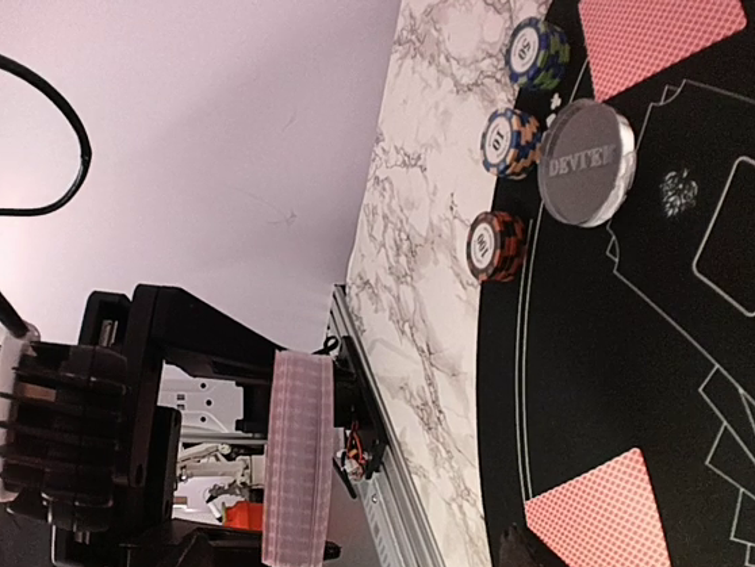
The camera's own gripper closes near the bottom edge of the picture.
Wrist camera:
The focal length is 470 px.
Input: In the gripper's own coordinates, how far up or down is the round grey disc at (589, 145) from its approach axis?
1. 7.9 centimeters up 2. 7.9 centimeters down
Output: 1. 7.9 centimeters up
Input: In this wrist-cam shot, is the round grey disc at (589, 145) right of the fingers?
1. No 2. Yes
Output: 2. Yes
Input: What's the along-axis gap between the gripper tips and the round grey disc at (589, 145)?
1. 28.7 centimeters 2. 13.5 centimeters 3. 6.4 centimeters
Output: 2. 13.5 centimeters
